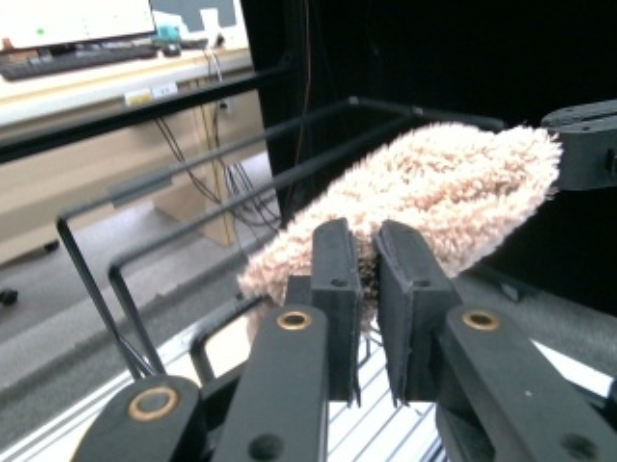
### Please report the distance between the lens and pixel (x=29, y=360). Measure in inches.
about 50.2 in

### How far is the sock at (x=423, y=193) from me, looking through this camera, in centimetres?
about 12.0 cm

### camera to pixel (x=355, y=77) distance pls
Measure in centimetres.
about 129.7 cm

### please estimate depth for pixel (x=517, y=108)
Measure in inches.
about 39.7 in

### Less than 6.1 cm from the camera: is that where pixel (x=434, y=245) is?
no

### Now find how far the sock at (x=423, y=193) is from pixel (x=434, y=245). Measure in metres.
about 0.017 m

